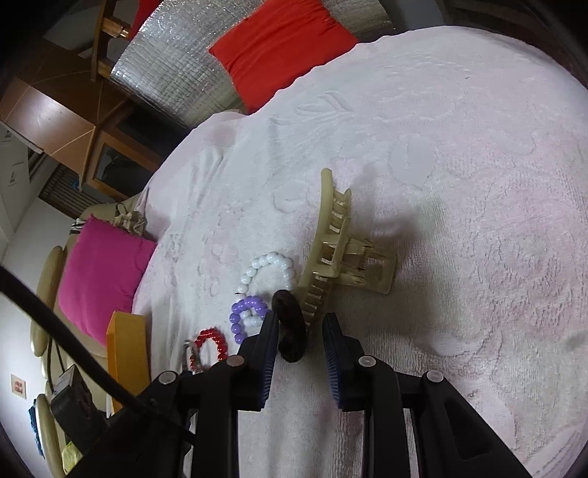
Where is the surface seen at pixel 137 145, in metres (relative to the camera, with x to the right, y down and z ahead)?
(-0.665, -0.471, 0.677)

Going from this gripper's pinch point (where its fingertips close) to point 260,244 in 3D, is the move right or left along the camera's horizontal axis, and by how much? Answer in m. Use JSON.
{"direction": "left", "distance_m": 0.036}

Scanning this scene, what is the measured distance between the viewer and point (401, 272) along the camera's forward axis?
12.3 centimetres

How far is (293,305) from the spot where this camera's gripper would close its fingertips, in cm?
1.2

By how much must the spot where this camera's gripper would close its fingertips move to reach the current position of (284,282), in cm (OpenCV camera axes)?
(-1.1, -1.9, 4.3)

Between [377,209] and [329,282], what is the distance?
0.201ft

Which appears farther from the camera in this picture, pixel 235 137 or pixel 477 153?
pixel 235 137

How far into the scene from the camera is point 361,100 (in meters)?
0.209

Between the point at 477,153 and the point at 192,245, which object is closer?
the point at 477,153

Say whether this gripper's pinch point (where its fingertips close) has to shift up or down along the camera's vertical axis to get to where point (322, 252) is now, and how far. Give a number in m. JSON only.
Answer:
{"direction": "up", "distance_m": 0.040}

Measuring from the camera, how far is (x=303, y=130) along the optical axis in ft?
0.839

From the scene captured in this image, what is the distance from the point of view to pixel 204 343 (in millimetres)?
216

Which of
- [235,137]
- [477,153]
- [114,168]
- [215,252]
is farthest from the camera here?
[114,168]

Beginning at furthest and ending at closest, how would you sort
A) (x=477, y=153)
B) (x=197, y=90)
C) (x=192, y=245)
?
(x=197, y=90) → (x=192, y=245) → (x=477, y=153)

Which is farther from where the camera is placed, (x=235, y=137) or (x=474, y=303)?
(x=235, y=137)

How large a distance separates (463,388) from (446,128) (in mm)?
185

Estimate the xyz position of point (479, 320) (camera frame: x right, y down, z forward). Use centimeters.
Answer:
(9.4, 3.1, 8.5)

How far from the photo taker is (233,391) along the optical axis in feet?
0.219

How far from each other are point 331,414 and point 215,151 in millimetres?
510

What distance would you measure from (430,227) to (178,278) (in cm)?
33.8

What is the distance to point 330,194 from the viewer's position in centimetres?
14.4

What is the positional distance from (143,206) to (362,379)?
76.7cm

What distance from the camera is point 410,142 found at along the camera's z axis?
149mm

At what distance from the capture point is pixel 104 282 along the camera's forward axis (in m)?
0.469

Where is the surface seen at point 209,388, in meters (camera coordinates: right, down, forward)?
(-0.030, 0.044, 0.063)

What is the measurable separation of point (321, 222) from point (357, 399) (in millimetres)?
103

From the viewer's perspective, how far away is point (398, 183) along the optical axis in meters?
0.144
